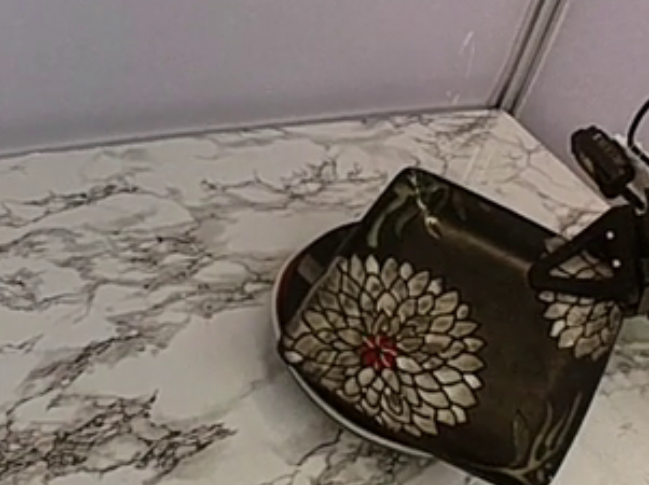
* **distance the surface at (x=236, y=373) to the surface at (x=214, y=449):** 2.6 inches
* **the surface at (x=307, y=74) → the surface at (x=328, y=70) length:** 1.1 inches
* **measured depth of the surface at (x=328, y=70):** 30.6 inches
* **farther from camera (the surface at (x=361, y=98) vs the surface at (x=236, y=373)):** The surface at (x=361, y=98)
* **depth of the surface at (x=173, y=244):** 22.6 inches
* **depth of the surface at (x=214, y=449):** 17.5 inches
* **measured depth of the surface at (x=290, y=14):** 27.4 inches
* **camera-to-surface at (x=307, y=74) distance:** 30.0 inches
